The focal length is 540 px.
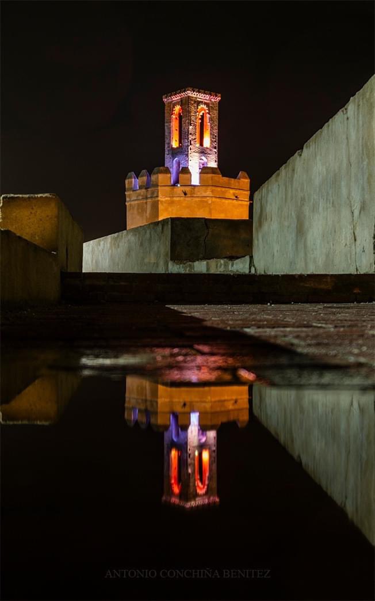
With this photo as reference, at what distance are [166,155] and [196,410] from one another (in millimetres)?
45480

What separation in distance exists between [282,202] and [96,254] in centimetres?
1362

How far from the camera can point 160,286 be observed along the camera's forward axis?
21.8ft

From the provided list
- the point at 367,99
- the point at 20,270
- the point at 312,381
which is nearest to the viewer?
the point at 312,381

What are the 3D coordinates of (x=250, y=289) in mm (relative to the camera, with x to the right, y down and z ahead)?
(778, -138, 6719)

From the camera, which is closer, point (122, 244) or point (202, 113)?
point (122, 244)

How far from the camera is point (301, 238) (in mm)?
9164

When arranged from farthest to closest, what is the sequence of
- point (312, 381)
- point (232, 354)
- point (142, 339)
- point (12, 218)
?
point (12, 218) → point (142, 339) → point (232, 354) → point (312, 381)

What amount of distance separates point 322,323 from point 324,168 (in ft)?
18.4

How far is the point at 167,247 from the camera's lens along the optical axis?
14.9 m

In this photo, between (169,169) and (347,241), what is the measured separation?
3714 cm

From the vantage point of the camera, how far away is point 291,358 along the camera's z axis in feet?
5.20

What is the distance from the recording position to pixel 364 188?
6641 millimetres

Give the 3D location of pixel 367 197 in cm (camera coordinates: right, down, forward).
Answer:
(217, -123, 654)

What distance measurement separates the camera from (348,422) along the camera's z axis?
85 centimetres

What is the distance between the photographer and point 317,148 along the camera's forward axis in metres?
8.32

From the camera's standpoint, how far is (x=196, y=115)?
43.2m

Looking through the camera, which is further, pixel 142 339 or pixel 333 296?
pixel 333 296

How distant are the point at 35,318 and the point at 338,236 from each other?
17.4 feet

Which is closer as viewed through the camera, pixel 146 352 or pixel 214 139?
pixel 146 352

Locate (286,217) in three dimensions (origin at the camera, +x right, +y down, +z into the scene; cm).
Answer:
(184, -154, 1013)

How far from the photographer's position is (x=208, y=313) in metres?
3.96

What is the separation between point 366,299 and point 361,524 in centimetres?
639
